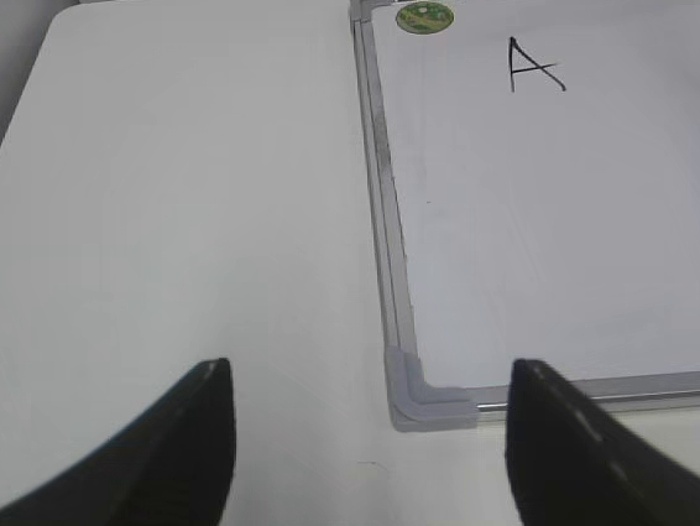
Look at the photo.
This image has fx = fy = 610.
**I'm trying to figure out if the point at x=306, y=379 or the point at x=249, y=137 is closer to the camera. Which? Answer in JSON.**
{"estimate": "point at x=306, y=379"}

**Say the depth of the point at x=485, y=248. Answer in cm. No need to be exact. Answer in JSON.**
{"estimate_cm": 42}

**Now find how far the point at x=522, y=369 is from the point at x=304, y=203. Answer in cm. No need to be exact. Answer in JSON.**
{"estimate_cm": 36}

**How far away from the viewer does the point at x=431, y=88 sit in cm? No need to be exact. Answer in JSON.**
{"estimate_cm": 52}

**Which object, the point at x=522, y=369 or the point at x=304, y=203, has more distance to the camera? Answer in JSON.**
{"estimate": "point at x=304, y=203"}

**So how far away from us is the point at x=208, y=45 in this picture in cm? No need to be exact. Answer in JSON.**
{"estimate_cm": 59}

